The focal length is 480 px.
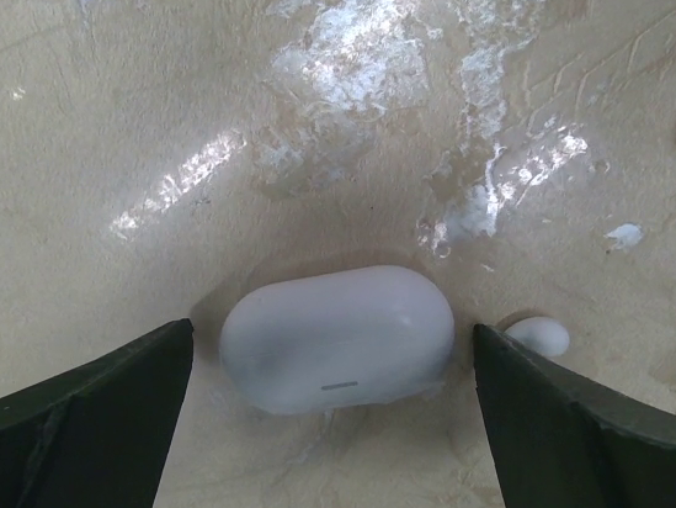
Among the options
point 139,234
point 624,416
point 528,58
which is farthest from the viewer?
point 139,234

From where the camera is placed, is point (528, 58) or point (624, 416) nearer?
point (624, 416)

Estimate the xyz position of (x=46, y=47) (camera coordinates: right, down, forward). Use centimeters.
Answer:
(-8.2, -5.8, 13.6)

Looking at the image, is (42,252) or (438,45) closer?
(438,45)

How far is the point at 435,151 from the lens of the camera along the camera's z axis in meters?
0.137

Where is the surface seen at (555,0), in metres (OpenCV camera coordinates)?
(0.058, -0.068, 0.124)

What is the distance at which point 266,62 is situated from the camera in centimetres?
13.3

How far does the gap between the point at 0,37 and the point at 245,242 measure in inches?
3.46

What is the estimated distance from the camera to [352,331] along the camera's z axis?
13.0 cm

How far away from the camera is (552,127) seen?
0.436 ft

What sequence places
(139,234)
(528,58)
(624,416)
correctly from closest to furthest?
(624,416), (528,58), (139,234)

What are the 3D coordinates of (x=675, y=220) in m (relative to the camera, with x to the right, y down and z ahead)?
(0.101, -0.010, 0.138)

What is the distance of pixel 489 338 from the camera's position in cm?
12.8

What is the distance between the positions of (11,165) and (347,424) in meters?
0.132

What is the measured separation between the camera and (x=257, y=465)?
0.168 meters

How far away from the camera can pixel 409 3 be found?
0.127 metres

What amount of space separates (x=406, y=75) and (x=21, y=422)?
11.6 centimetres

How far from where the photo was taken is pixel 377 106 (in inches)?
5.30

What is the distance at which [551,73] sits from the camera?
12.9 cm

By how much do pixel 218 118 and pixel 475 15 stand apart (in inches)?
3.02

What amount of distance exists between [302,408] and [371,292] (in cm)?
3.9

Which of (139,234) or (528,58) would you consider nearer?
(528,58)

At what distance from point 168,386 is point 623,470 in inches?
4.17
